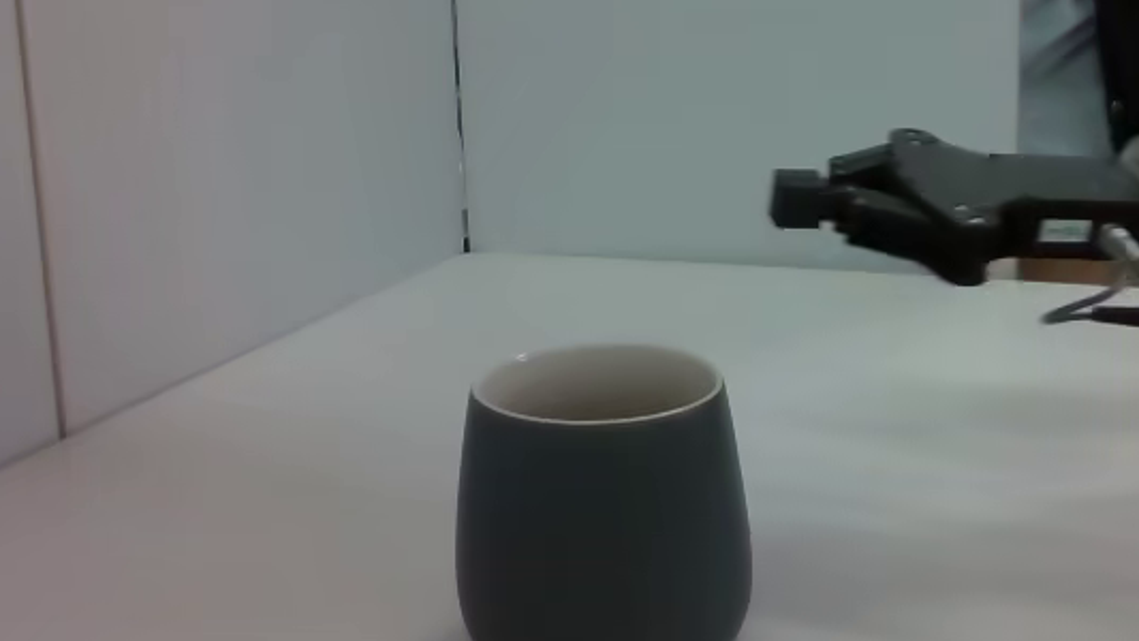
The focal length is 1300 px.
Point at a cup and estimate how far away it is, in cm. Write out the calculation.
Position in the image: (603, 530)
Opposite edges: (458, 507), (746, 507)
Apparent size = 746 - 458 = 288 px
Physical size ≈ 8.8 cm
Distance = focal length * physical size / apparent size = 1300 * 8.8 / 288 = 39.7 cm
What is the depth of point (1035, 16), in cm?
162.2
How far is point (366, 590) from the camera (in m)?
0.461
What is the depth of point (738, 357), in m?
0.706
